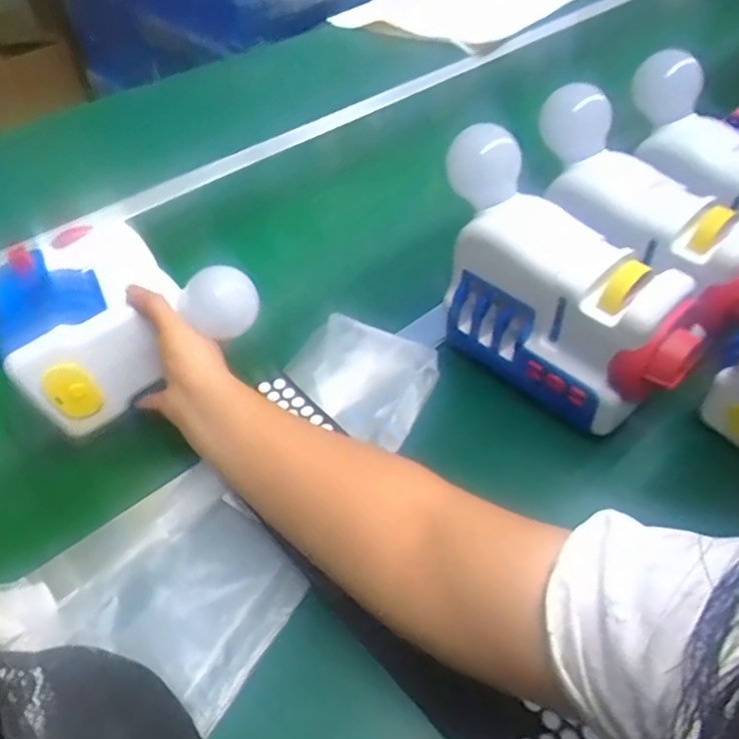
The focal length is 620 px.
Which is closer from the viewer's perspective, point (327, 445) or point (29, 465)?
point (327, 445)

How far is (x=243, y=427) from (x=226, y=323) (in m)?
0.121

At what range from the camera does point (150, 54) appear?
170.1 cm

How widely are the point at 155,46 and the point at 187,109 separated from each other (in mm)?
508

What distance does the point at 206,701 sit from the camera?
389mm

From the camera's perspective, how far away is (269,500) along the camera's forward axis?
1.302 ft

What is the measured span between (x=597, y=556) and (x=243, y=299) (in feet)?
1.123

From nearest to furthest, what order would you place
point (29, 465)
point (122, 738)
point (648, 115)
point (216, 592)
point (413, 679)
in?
point (122, 738), point (413, 679), point (216, 592), point (648, 115), point (29, 465)

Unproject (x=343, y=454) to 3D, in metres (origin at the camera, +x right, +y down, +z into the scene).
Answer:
(-0.016, 0.054, 0.396)

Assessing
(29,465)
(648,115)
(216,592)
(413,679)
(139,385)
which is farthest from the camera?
(29,465)

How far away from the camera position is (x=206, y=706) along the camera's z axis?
1.269ft

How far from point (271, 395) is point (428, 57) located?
868 millimetres

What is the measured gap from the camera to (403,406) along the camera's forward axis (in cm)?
53.3

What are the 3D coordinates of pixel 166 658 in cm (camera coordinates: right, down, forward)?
(-13.2, 18.8, 40.3)

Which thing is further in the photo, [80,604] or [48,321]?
[48,321]

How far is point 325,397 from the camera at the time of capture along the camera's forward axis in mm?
556

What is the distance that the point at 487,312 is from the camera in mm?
544

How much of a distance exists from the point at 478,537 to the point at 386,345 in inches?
10.79

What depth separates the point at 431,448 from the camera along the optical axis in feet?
2.014

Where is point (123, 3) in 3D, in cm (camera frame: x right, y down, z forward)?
(-63.4, -94.3, 159.9)

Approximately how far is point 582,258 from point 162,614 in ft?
1.359

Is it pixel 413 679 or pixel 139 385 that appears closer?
pixel 413 679

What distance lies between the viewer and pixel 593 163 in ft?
1.735
